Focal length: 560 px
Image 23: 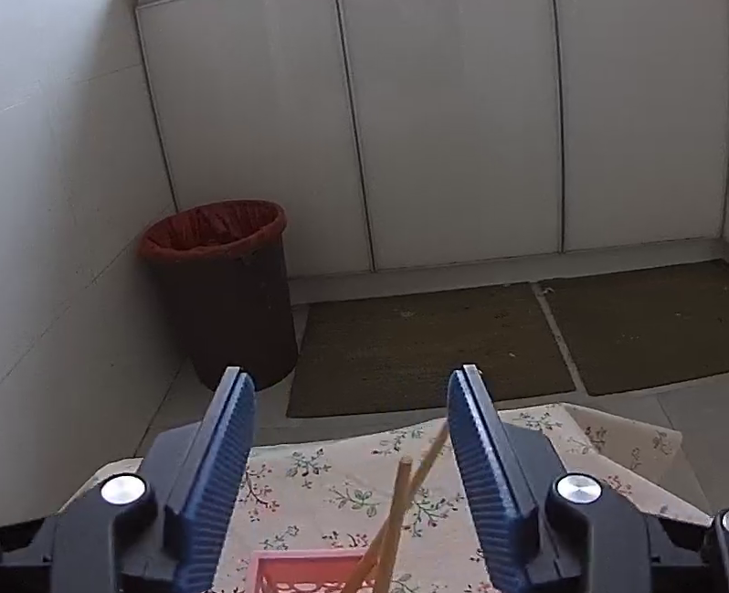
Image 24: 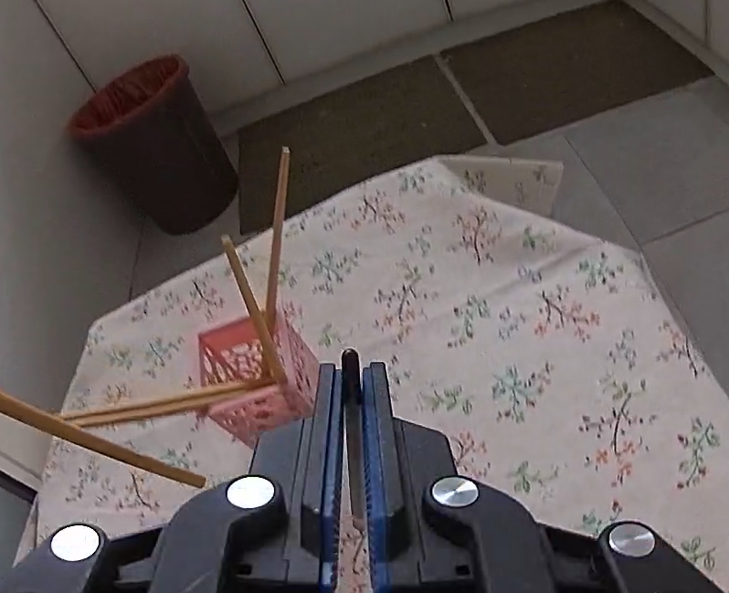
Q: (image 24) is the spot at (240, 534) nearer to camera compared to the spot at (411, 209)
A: yes
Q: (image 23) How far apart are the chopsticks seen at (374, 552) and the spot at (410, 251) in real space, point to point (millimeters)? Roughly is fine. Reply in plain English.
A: The distance of the chopsticks seen at (374, 552) from the spot at (410, 251) is about 919 mm.
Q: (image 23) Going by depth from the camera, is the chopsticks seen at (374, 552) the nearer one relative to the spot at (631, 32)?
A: yes
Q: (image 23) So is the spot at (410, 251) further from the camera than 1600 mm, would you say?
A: no
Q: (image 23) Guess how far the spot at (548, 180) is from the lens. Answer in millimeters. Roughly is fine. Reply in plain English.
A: The picture puts the spot at (548, 180) at a depth of 1071 mm.
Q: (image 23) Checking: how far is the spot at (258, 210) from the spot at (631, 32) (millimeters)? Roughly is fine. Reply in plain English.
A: The vector from the spot at (258, 210) to the spot at (631, 32) has a length of 801 mm.
